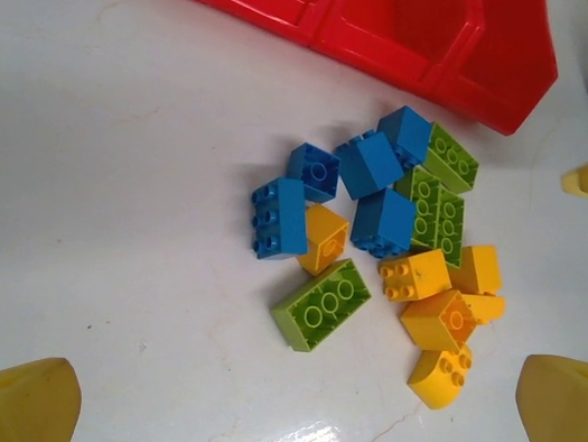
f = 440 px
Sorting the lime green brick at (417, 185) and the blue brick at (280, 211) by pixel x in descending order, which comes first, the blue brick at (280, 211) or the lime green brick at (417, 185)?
the lime green brick
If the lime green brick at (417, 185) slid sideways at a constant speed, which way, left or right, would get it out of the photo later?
left
